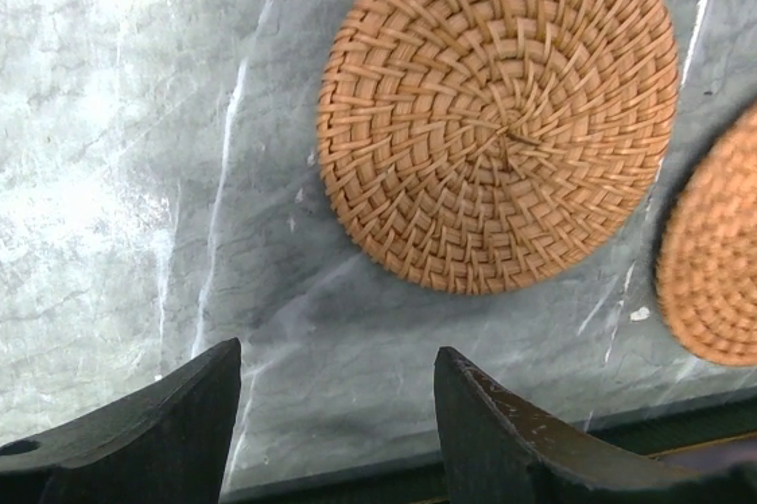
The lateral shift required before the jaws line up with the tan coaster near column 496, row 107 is 4 cm right.
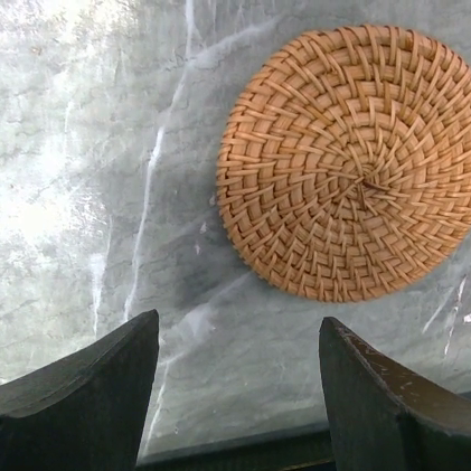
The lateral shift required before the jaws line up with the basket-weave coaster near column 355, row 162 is 4 cm right.
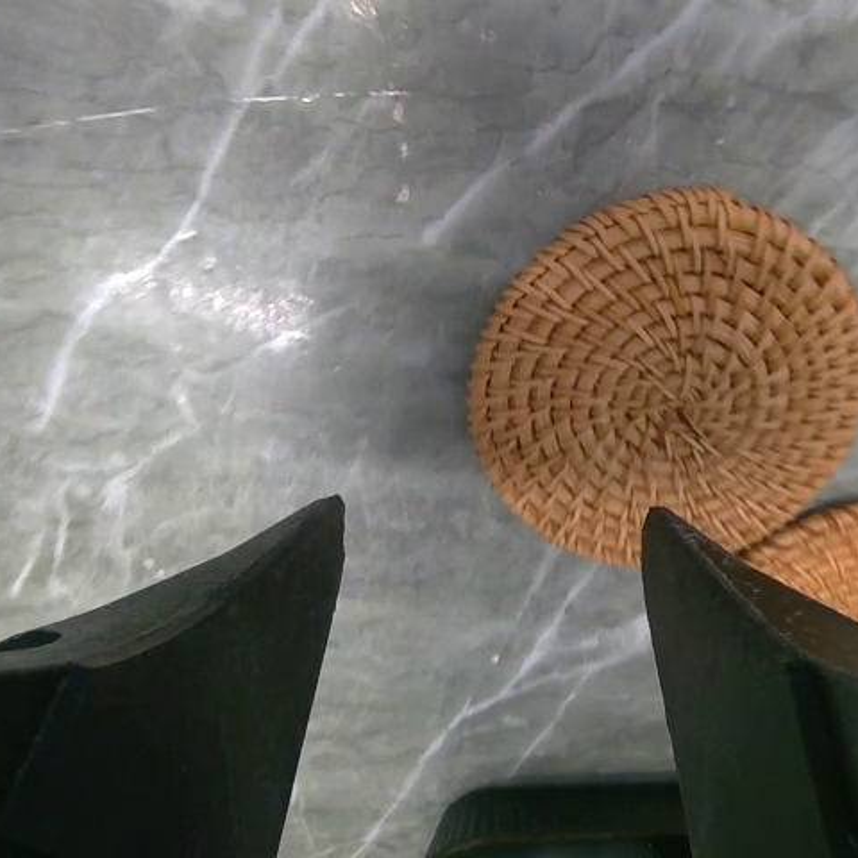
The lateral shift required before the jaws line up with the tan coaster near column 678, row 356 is 4 cm right.
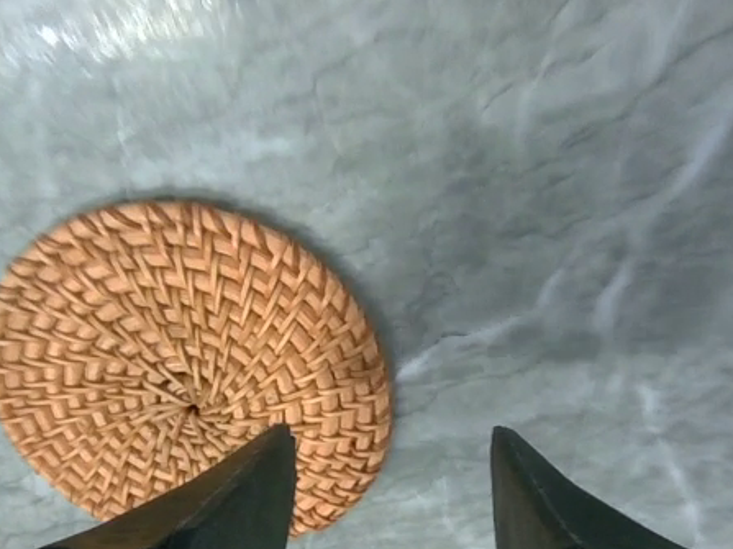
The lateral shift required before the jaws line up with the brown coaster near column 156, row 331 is 6 cm left.
